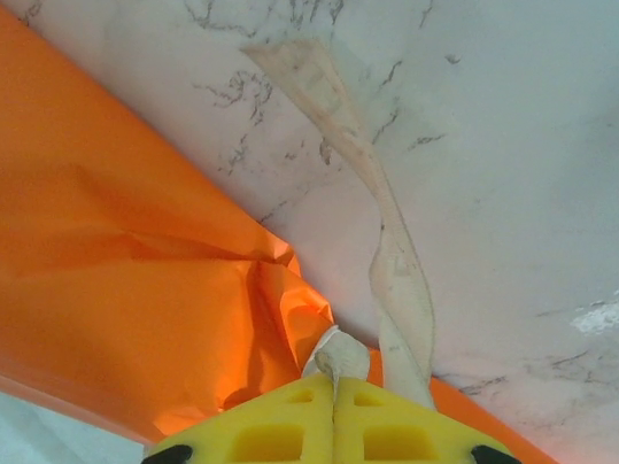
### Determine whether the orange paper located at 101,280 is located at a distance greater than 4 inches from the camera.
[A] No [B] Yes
B

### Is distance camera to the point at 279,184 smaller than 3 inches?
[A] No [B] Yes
A

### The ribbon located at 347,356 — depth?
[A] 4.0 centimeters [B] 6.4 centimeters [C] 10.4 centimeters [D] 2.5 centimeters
C

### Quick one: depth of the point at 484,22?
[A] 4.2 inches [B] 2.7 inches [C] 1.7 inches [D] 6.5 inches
A

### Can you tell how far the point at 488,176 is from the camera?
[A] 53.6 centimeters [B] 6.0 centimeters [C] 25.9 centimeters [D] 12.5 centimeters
D

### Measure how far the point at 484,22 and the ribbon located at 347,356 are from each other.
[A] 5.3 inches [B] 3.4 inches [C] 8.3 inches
B

